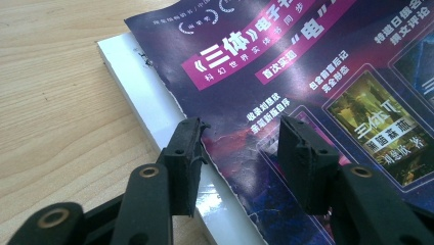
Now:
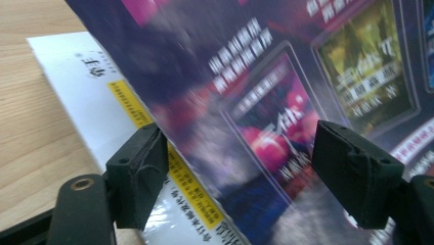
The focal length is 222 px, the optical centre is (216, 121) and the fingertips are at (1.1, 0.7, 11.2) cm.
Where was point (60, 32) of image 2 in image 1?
[117, 27]
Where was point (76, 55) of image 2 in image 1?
[134, 50]
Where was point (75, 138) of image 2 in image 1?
[132, 118]
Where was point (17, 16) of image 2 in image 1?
[83, 14]
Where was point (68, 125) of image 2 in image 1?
[126, 106]
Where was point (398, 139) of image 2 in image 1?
out of view
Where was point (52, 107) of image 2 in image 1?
[113, 91]
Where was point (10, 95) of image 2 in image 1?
[80, 81]
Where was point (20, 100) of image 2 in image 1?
[88, 85]
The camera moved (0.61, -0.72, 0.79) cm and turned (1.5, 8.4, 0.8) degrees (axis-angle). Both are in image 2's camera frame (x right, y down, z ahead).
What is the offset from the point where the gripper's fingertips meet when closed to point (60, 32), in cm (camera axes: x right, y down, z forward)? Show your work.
In image 1: (117, 27)
Lens distortion: small
With the camera's turn undone = (117, 27) rotated by (-1.5, -8.4, -0.8) degrees = (75, 28)
Parallax in x = 75 - 60 = 15 px
Pixels from centre = 75 - 216 = -141 px
Depth = (focal length * move right - pixels from centre * move ahead) / parallax = (222 * 0.61 - (-141) * 0.79) / 15 = (135.42 - (-111.39)) / 15 = 246.81 / 15 = 16.5 cm
Right of the camera = (x - centre x) * depth / focal length = (60 - 216) * 16.5 / 222 = -11.6 cm
Down from the camera = (y - centre y) * depth / focal length = (32 - 121) * 16.5 / 222 = -6.6 cm
From the fingertips = (right, down, depth) - fingertips = (-11.6, -6.6, 16.5) - (1.1, 0.7, 11.2) = (-12.7, -7.3, 5.3) cm
Between the fingers? no
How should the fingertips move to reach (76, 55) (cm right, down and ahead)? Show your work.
In image 1: (134, 50)
Lens distortion: small
With the camera's turn undone = (134, 50) rotated by (-1.5, -8.4, -0.8) degrees = (94, 53)
Parallax in x = 94 - 76 = 18 px
Pixels from centre = 94 - 216 = -122 px
Depth = (focal length * move right - pixels from centre * move ahead) / parallax = (222 * 0.61 - (-122) * 0.79) / 18 = (135.42 - (-96.38)) / 18 = 231.8 / 18 = 12.9 cm
Right of the camera = (x - centre x) * depth / focal length = (76 - 216) * 12.9 / 222 = -8.1 cm
Down from the camera = (y - centre y) * depth / focal length = (55 - 121) * 12.9 / 222 = -3.8 cm
From the fingertips = (right, down, depth) - fingertips = (-8.1, -3.8, 12.9) - (1.1, 0.7, 11.2) = (-9.2, -4.5, 1.7) cm
Between the fingers? no
